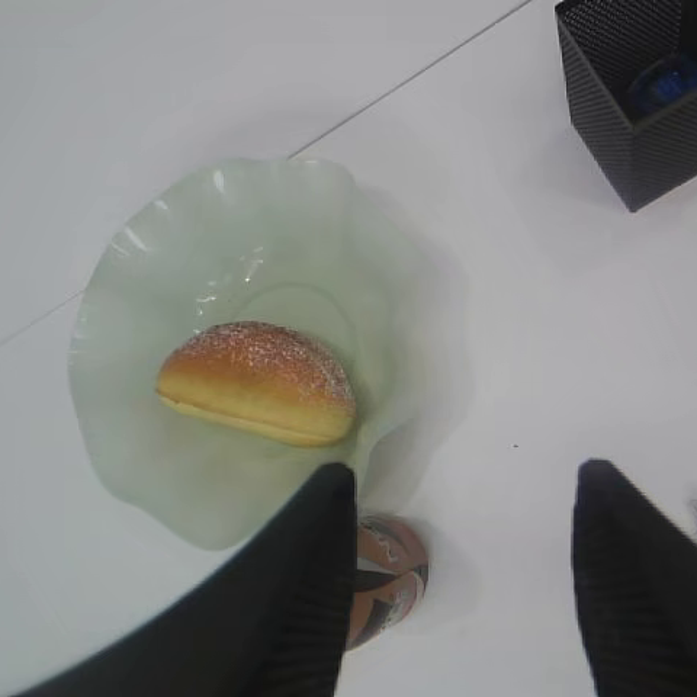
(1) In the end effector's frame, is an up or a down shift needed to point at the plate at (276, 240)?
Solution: down
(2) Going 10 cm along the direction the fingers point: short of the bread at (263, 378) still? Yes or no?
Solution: yes
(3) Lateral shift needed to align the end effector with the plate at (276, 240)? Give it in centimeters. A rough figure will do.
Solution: 11 cm left
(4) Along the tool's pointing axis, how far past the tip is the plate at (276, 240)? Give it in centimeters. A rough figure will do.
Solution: about 33 cm
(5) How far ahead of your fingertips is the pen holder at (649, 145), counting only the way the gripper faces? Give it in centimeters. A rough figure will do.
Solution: about 24 cm
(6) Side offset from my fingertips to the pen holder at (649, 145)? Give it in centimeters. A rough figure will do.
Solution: 9 cm right
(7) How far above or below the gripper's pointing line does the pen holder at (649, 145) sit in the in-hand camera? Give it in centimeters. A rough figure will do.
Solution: 3 cm up
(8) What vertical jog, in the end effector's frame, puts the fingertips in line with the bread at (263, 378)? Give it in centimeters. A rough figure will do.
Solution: 9 cm down
